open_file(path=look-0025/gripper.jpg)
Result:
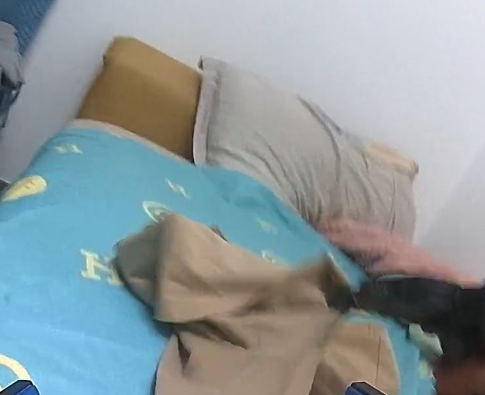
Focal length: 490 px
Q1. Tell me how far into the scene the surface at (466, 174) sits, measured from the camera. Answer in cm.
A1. 141.0 cm from the camera.

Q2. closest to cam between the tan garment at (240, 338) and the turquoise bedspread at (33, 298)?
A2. The closer one is the turquoise bedspread.

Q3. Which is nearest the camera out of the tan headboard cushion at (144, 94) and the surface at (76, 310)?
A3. The surface at (76, 310), by the look of it.

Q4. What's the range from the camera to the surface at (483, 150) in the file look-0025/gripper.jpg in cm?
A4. That's 139.5 cm.

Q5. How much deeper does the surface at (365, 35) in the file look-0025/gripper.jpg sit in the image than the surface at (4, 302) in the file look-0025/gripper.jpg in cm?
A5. It's 92.8 cm deeper.

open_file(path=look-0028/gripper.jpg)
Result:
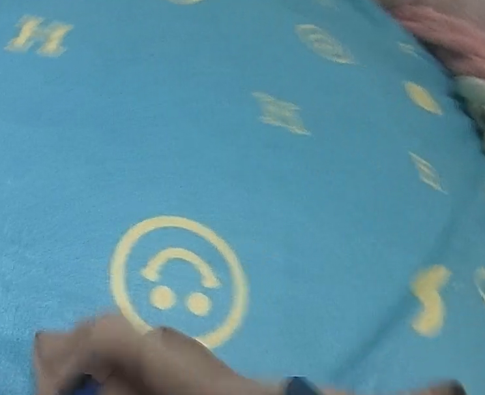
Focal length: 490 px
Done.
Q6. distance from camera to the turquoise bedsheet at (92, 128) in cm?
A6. It's roughly 28.6 cm from the lens.

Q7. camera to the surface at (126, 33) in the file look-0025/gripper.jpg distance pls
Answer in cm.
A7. It's about 116.5 cm away.

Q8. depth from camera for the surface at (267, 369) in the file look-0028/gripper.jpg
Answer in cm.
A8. Looks like 22.7 cm.

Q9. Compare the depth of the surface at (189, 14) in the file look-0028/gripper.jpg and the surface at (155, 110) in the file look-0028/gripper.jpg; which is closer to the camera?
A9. The surface at (155, 110) in the file look-0028/gripper.jpg.

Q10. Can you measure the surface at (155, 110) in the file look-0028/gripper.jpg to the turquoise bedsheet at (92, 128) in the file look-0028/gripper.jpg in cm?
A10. About 5.4 cm.

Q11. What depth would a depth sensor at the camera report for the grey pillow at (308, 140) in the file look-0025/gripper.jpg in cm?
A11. The camera is 115.5 cm from the grey pillow at (308, 140) in the file look-0025/gripper.jpg.

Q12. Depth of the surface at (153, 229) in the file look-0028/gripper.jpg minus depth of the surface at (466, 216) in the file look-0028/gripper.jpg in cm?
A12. Roughly -22.3 cm.

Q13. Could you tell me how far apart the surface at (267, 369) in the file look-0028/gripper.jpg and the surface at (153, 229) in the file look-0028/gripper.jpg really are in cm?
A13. Roughly 9.3 cm in a straight line.

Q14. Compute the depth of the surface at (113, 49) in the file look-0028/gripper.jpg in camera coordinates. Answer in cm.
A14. The depth is 35.7 cm.

